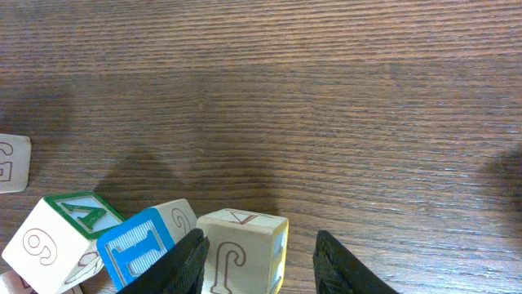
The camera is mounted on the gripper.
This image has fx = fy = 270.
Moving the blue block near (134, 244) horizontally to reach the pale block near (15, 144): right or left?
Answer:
left
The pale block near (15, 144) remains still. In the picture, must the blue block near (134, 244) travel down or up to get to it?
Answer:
up
